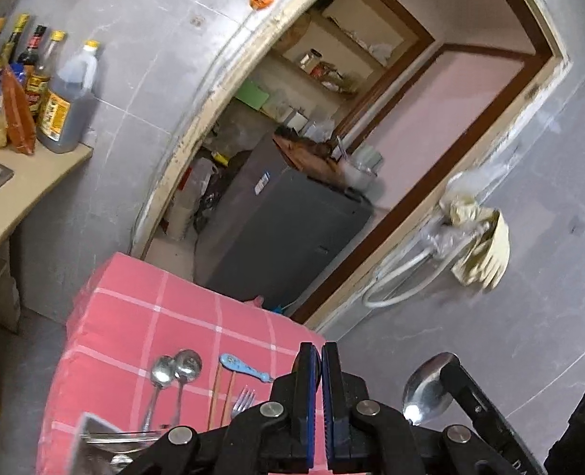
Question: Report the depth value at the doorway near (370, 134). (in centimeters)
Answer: It's 174.0 cm away.

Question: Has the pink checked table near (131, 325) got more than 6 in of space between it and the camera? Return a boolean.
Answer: true

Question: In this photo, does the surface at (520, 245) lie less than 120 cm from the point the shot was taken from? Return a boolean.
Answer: true

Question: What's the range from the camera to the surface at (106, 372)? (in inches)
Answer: The camera is 11.0 in from the surface at (106, 372).

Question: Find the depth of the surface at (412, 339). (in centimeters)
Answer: 84.9 cm, roughly.

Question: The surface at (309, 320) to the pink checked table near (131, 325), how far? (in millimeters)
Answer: Estimated: 850 mm.

